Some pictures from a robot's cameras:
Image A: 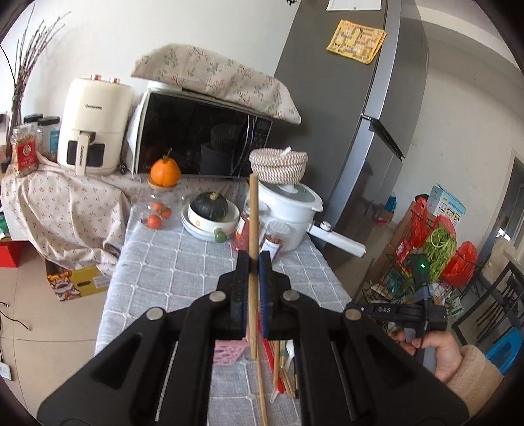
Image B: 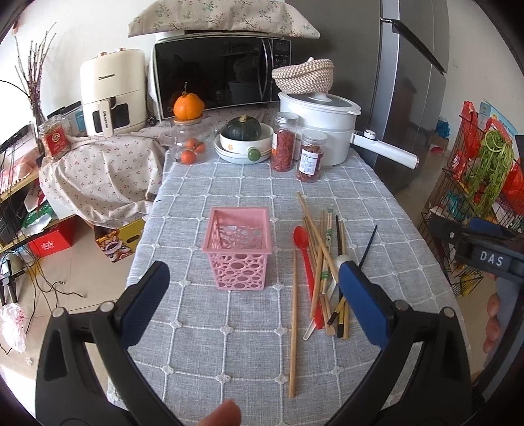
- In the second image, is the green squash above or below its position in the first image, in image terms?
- Above.
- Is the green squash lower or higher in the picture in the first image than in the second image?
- Lower.
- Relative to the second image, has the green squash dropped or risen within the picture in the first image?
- Dropped.
